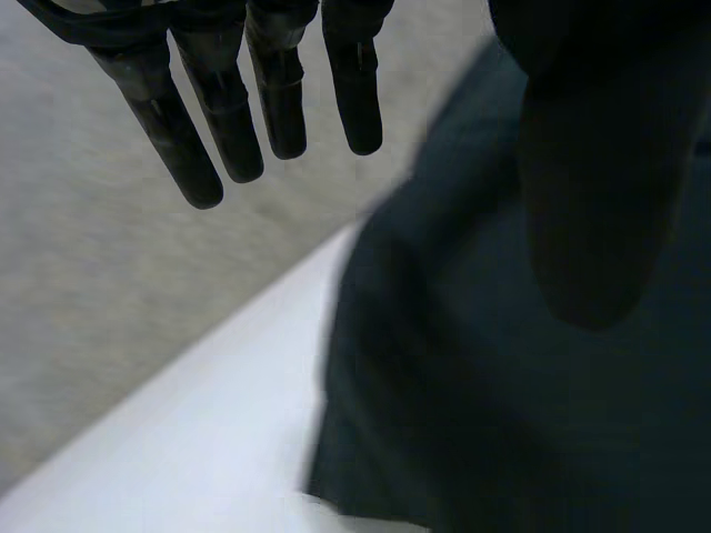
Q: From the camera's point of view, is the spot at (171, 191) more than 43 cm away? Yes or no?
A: yes
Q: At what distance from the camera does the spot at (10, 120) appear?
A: 57.9 cm
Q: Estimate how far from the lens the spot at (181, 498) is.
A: 33.8 cm
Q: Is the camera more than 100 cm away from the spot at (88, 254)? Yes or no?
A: no
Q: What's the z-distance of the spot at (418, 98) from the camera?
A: 85.4 cm
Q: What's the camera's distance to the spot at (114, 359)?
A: 65.8 cm
